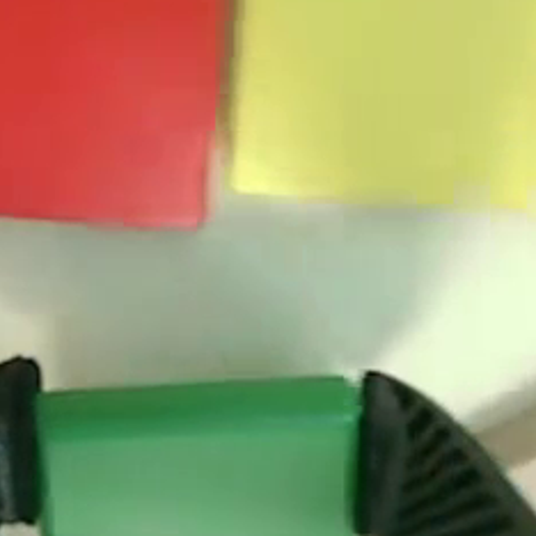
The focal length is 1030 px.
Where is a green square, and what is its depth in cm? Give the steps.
Pixel: (198, 500)
Edges: (43, 530), (350, 518)
Apparent size = sqrt((350 - 43)^2 + (530 - 518)^2) = 307 px
True size ≈ 3.3 cm
Depth = focal length * true size / apparent size = 1030 * 3.3 / 307 = 11.1 cm
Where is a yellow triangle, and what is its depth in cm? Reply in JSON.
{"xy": [498, 14], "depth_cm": 9.5}
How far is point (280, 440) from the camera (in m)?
0.107
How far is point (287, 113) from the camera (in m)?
0.102
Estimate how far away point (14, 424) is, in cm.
10.8
